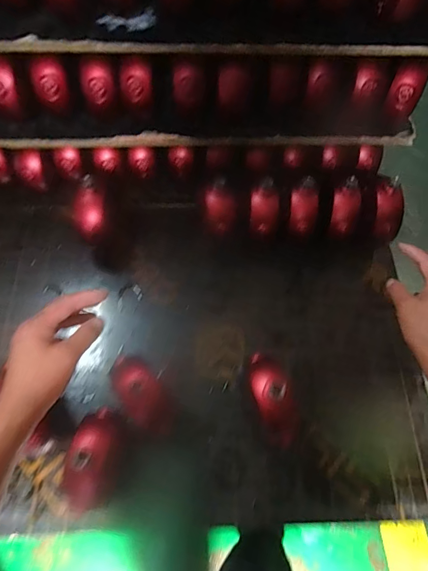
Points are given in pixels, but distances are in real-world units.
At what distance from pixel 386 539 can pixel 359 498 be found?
0.806 metres

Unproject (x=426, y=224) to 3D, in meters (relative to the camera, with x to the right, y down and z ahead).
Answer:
(0.917, -0.265, 1.702)

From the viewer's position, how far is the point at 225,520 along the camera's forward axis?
619 mm

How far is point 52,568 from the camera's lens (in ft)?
3.599

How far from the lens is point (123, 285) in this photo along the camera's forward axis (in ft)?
2.588

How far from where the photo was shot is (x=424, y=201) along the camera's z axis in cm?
172.8

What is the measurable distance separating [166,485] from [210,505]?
0.256ft

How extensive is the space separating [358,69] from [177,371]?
590 mm

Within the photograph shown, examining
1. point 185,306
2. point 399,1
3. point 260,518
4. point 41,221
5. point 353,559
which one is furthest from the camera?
point 353,559

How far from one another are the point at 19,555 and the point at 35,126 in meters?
1.143

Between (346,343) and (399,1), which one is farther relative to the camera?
(346,343)

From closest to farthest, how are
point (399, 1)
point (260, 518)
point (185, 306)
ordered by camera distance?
point (399, 1) < point (260, 518) < point (185, 306)

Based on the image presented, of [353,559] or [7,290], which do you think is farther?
[353,559]

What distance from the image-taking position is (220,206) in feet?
2.379

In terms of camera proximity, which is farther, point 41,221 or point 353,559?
point 353,559

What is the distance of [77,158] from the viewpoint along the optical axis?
31.99 inches

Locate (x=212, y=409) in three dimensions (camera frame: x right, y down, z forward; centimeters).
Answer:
(-0.2, 21.2, 67.2)

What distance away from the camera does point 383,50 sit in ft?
1.941

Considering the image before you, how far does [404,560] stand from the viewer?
1183 mm

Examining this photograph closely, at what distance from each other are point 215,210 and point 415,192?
1.388 meters

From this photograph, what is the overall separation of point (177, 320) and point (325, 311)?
29.4 cm

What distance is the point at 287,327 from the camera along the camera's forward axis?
2.503ft

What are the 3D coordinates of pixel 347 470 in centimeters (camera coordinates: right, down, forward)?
(22.1, 30.6, 65.0)
